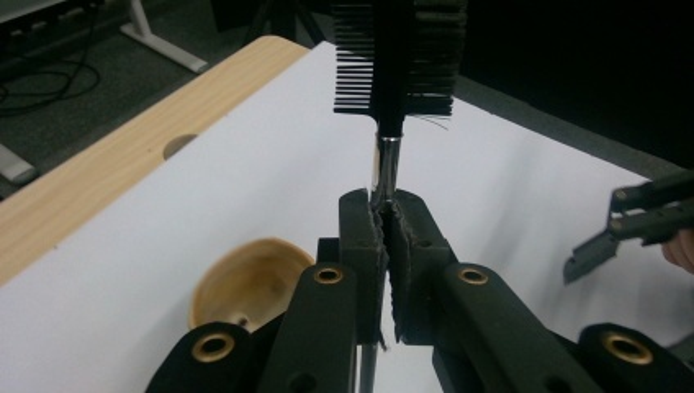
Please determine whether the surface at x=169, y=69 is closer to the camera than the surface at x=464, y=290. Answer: no
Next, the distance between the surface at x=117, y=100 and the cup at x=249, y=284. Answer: 142.2 cm
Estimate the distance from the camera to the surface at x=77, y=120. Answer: 125.9 cm
